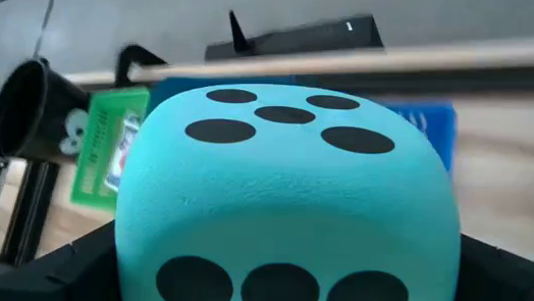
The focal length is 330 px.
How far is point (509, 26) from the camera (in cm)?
100.0
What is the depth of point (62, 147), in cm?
45.7
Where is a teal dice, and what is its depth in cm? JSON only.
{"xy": [288, 228], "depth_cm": 6.1}
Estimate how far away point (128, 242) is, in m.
0.068
